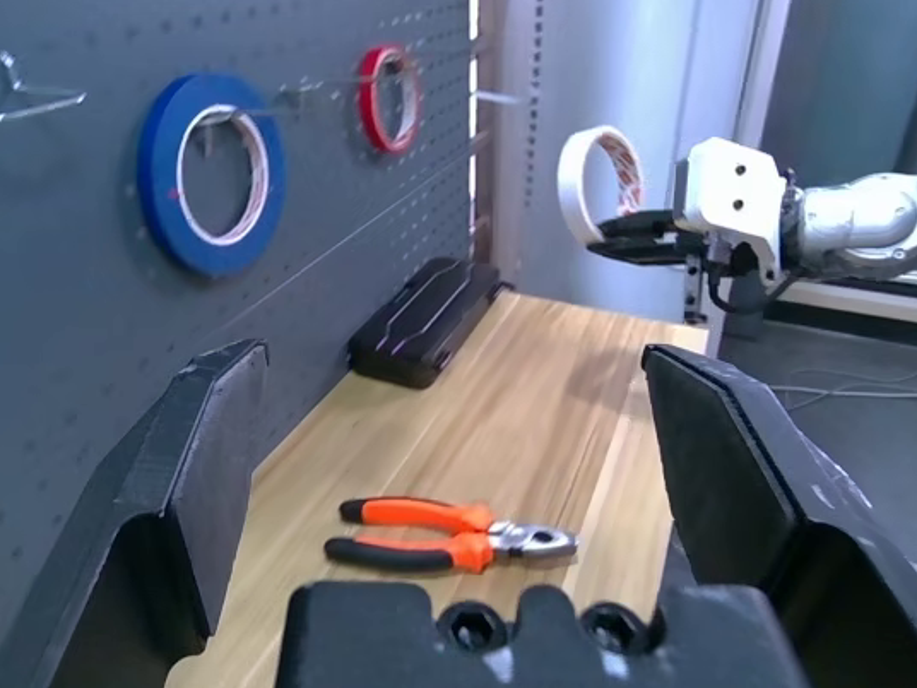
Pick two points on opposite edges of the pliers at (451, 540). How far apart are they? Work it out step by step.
Actual size ≈ 4.0 cm
Endpoints: (449, 569), (454, 508)
Size in the image = √((454 − 449)² + (569 − 508)²) = 61 px
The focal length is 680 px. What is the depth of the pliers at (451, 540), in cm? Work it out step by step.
Depth = focal length × actual size ÷ size in the image = 680 × 4.0 ÷ 61 = 44.6 cm
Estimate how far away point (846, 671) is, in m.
0.07
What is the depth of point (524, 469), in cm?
49.4
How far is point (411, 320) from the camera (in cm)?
62.9
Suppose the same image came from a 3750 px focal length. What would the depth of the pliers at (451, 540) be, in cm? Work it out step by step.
Depth = focal length × actual size ÷ size in the image = 3750 × 4.0 ÷ 61 = 245.9 cm
